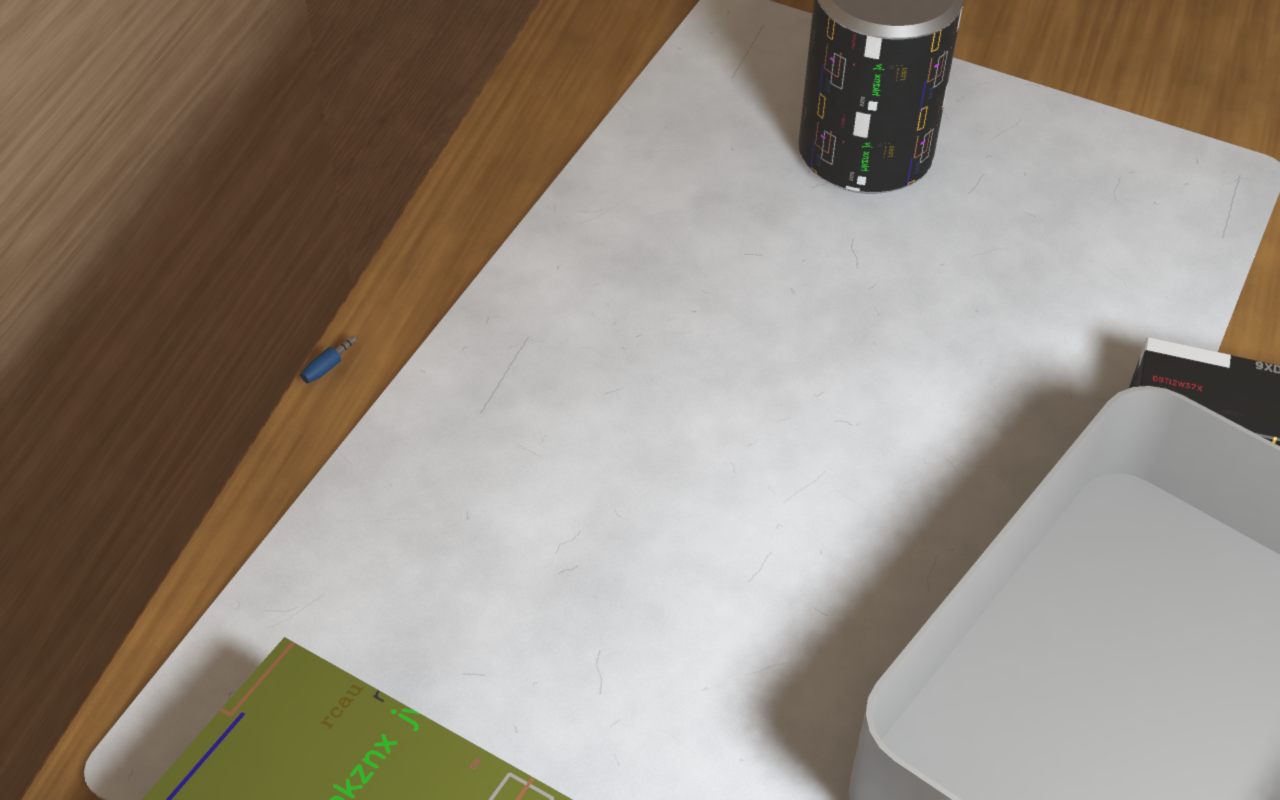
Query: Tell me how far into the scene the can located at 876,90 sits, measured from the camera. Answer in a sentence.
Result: From the lens, the can located at 876,90 is about 33.9 inches away.
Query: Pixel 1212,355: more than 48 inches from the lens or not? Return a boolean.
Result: false
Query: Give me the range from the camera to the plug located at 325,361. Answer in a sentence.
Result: Relative to the camera, the plug located at 325,361 sits at a depth of 32.5 inches.
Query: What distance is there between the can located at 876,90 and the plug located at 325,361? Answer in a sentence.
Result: From the can located at 876,90 to the plug located at 325,361 it is 12.0 inches.
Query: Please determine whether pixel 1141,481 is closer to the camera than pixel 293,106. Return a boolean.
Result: true
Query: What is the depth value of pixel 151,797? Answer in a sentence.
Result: The depth of pixel 151,797 is 25.5 inches.
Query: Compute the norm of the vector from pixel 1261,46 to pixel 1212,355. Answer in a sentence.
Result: Pixel 1212,355 lies at a distance from pixel 1261,46 of about 11.9 inches.
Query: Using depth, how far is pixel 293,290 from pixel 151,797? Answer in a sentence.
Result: The 3D distance between pixel 293,290 and pixel 151,797 comes to 35.8 inches.
